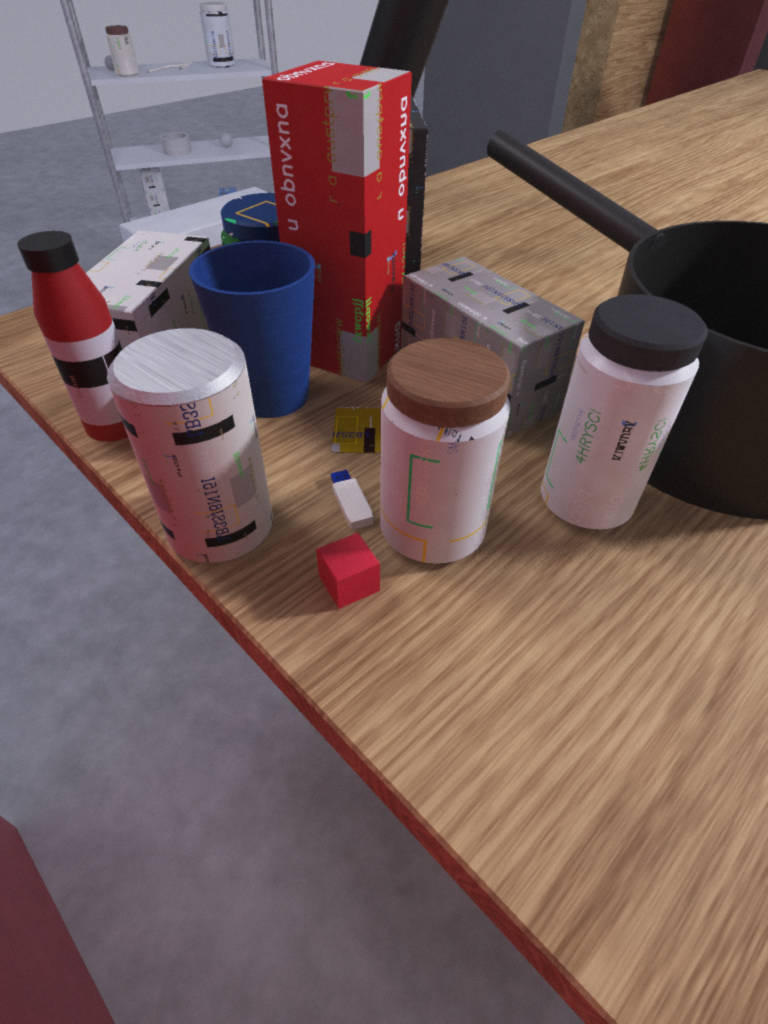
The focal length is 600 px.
the plug at (351, 500) or the can at (195, 440) farther away = the plug
farther from viewpoint the box at (345, 202) vs the cube at (348, 570) = the box
depth of point (208, 275) = 16.6 inches
Euclidean distance the can at (195, 440) to the box at (345, 202) = 8.4 inches
point (434, 401) depth value = 10.9 inches
depth of point (260, 104) = 171.3 inches
farther of point (103, 471) and point (690, 327) = point (103, 471)
point (260, 813) depth value = 39.7 inches
